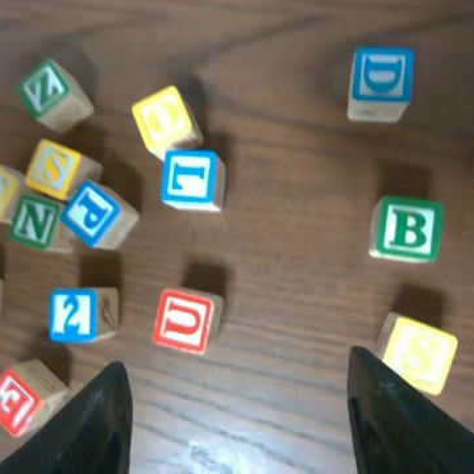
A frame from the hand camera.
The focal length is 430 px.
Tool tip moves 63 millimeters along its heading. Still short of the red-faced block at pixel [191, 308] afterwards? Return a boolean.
True
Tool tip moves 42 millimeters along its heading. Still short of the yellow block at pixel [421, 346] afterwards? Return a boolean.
True
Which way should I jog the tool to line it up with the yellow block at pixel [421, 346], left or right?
Right.
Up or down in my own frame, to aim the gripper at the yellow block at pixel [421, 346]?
Down.
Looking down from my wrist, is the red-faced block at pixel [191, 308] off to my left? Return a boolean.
True
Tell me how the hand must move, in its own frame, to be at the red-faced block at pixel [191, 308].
Left 20 millimeters, then down 63 millimeters, then forward 125 millimeters.
